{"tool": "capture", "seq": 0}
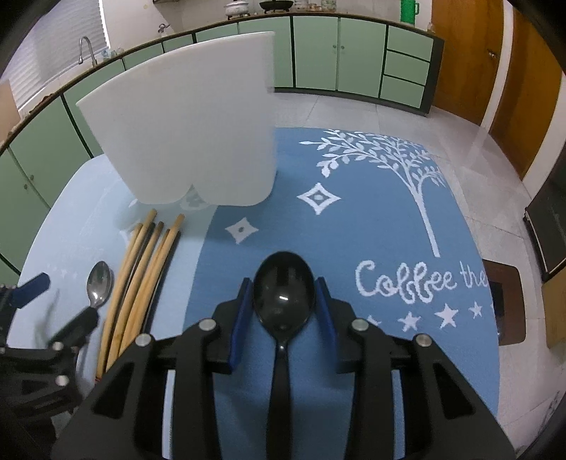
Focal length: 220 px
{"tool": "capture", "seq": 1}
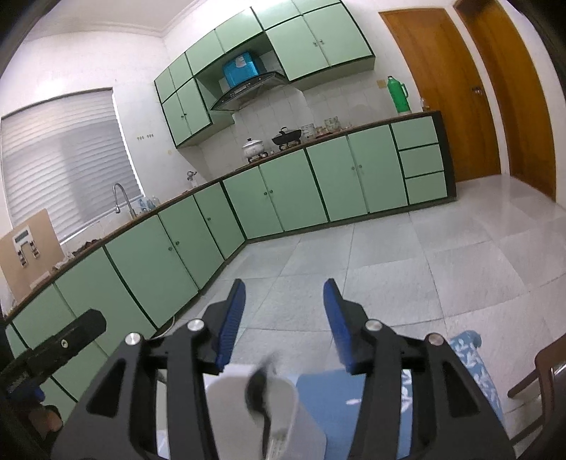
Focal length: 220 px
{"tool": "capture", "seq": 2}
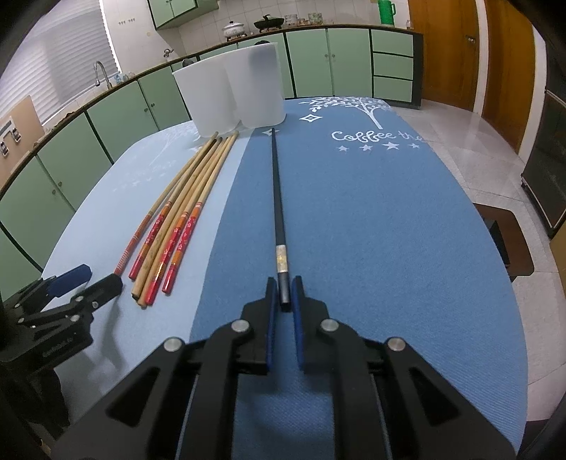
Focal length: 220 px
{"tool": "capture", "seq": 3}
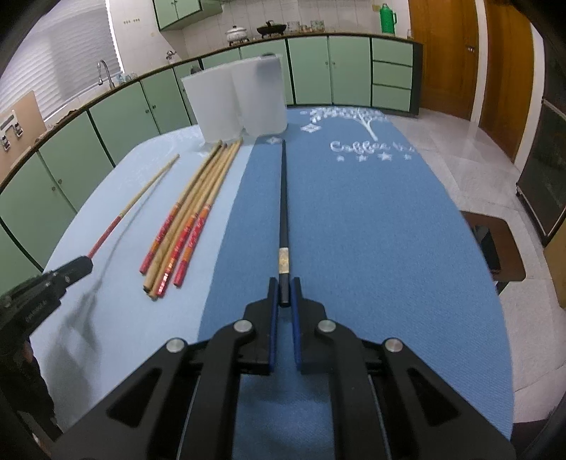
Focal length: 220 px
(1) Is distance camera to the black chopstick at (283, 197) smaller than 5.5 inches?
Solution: no
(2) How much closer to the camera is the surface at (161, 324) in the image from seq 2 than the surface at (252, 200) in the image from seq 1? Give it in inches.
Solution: 79.2 inches
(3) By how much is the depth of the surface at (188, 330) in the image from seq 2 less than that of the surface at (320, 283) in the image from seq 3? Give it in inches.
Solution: 0.9 inches
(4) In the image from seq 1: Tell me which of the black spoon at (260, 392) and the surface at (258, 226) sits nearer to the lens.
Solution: the black spoon at (260, 392)
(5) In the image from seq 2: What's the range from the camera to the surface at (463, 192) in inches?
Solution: ~5.9 inches
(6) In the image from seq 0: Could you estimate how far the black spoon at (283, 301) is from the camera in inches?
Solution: ~4.4 inches
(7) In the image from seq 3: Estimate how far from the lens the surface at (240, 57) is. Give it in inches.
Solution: ~61.9 inches
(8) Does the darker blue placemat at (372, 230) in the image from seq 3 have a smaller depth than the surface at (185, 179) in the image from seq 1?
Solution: yes
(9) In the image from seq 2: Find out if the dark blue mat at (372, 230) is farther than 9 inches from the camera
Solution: no
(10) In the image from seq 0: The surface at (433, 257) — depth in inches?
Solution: ~5.2 inches
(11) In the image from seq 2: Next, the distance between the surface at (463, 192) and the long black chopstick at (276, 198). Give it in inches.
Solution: ~7.0 inches
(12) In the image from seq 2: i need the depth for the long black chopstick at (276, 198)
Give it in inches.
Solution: ~6.9 inches
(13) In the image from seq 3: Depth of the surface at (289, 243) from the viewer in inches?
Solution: ~6.6 inches
